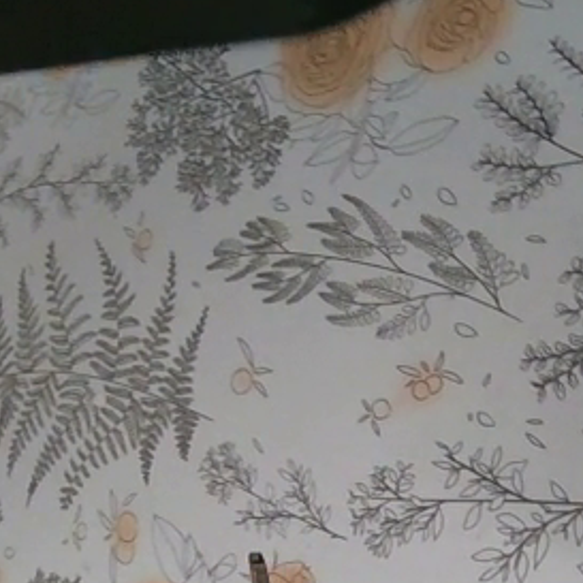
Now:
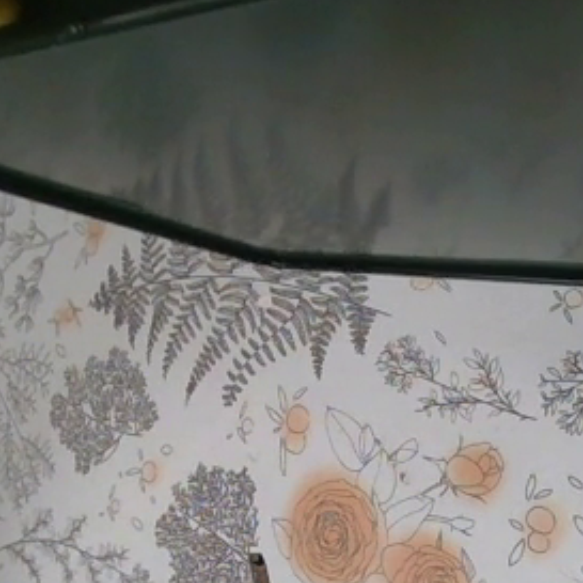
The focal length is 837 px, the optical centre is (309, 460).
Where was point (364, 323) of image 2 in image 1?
[188, 427]
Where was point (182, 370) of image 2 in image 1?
[25, 469]
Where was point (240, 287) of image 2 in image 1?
[78, 384]
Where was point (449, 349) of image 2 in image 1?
[266, 458]
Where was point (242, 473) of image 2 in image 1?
[76, 581]
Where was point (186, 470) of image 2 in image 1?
[26, 576]
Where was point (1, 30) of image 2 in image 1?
on the gripper
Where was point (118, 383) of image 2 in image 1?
out of view
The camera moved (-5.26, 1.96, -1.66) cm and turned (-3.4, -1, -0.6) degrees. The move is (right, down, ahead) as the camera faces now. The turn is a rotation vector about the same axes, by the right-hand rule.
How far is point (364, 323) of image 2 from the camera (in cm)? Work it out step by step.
In image 1: (188, 427)
Lens distortion: small
With the camera's turn undone = (188, 427) rotated by (3.4, 1, 0.6) degrees = (203, 376)
Disparity in x = 203 − 364 = -161 px
Pixels from centre = 203 − 309 = -106 px
Depth = (focal length × move right − pixels from centre × move ahead) ÷ disparity = (837 × (-5.26) − (-106) × (-1.66)) ÷ (-161) = (-4402.62 − 175.96) ÷ (-161) = -4578.58 ÷ (-161) = 28.4 cm
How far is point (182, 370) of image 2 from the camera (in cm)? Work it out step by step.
In image 1: (25, 469)
Lens distortion: small
With the camera's turn undone = (25, 469) rotated by (3.4, 1, 0.6) degrees = (41, 417)
Disparity in x = 41 − 182 = -141 px
Pixels from centre = 41 − 309 = -268 px
Depth = (focal length × move right − pixels from centre × move ahead) ÷ disparity = (837 × (-5.26) − (-268) × (-1.66)) ÷ (-141) = (-4402.62 − 444.88) ÷ (-141) = -4847.5 ÷ (-141) = 34.4 cm
